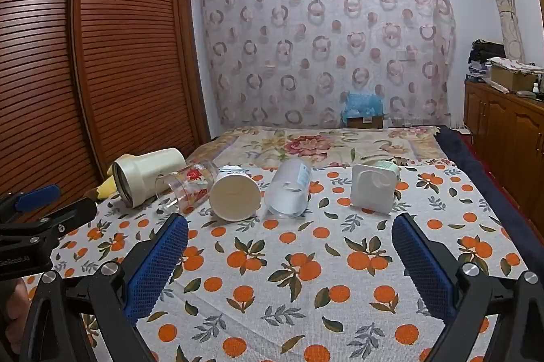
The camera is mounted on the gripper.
distant one of the floral bedspread located at column 260, row 146, the white paper cup located at column 235, row 195 ... floral bedspread
the white paper cup located at column 235, row 195 span across (m) ... 0.07
